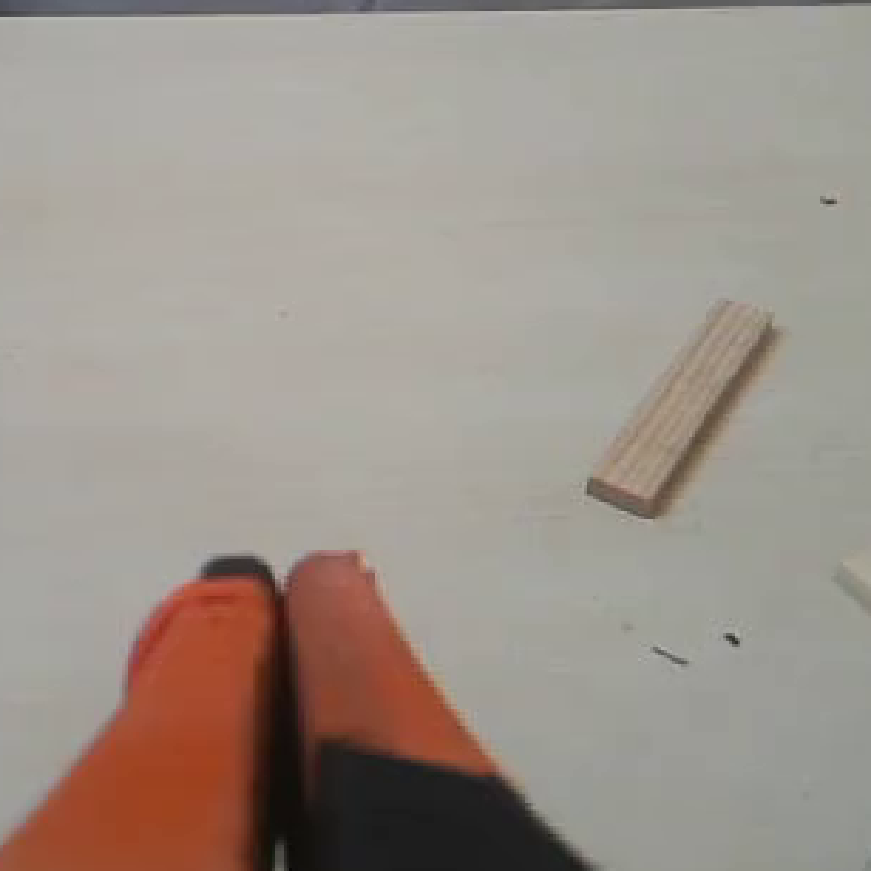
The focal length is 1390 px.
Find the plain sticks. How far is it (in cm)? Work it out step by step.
Location: (679, 404)
Opposite edges: (653, 387), (715, 427)
Span in the image = sqrt((715 - 653)**2 + (427 - 387)**2) = 74 px
Physical span ~ 2.1 cm
Distance = focal length * physical span / span in the image = 1390 * 2.1 / 74 = 39.4 cm
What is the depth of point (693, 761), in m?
0.324
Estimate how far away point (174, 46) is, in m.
0.644
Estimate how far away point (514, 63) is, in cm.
63.9
